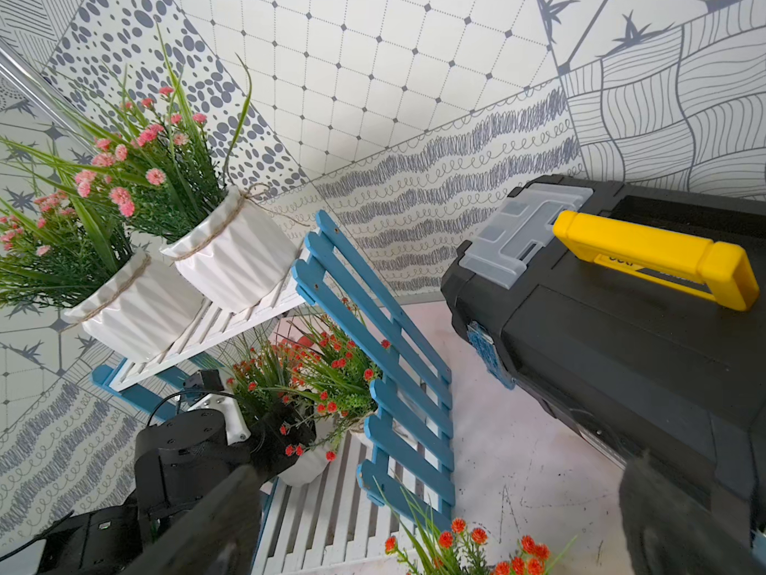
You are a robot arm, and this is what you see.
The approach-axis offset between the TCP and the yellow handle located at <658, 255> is 15 cm.
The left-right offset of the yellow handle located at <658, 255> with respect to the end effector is 13 cm to the right.
